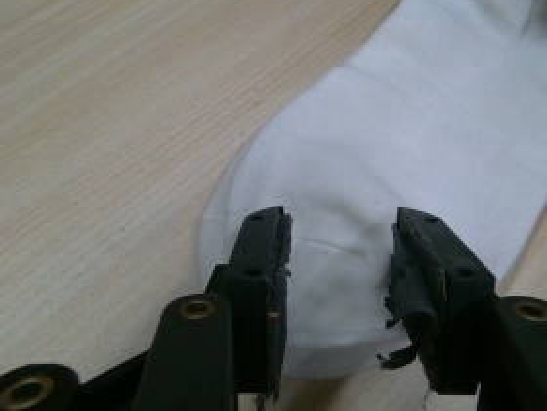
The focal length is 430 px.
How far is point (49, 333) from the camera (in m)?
0.106
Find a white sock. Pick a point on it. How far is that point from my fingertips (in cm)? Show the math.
Where the fingertips would meet: at (341, 251), depth ≈ 11.4 cm
White sock: at (438, 130), depth ≈ 14.9 cm
Ahead = object depth - fingertip depth = 14.9 - 11.4 = 3.5 cm
Right of the fingertips ≈ 3.7 cm
Down from the fingertips ≈ -4.0 cm
Distance = sqrt(ahead^2 + right^2 + down^2) = sqrt(3.5^2 + 3.7^2 + (-4.0)^2) = 6.5 cm
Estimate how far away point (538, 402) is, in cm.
5.3
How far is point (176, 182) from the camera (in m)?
0.129
